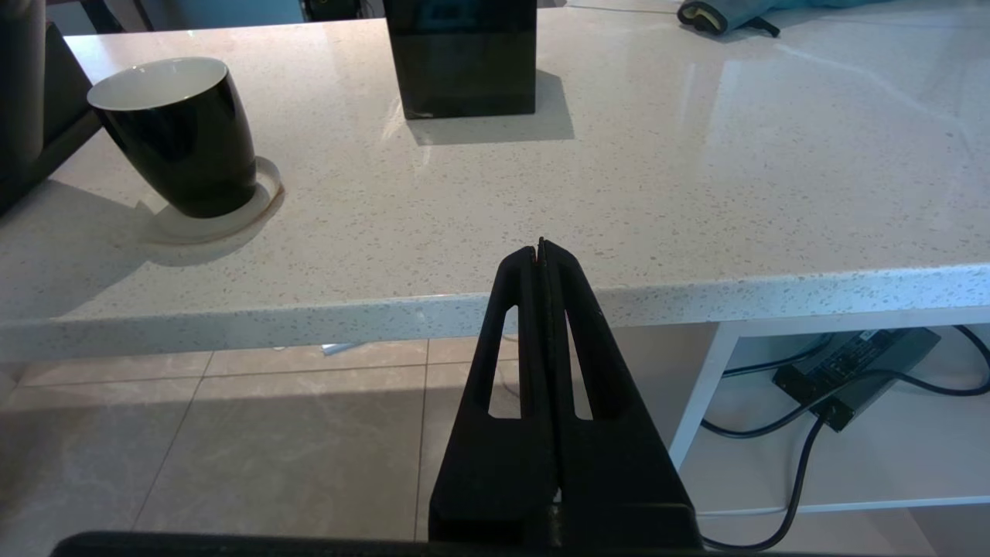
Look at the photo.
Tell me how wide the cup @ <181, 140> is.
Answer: 83 mm
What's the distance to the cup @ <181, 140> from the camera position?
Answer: 327 mm
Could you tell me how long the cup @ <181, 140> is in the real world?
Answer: 119 mm
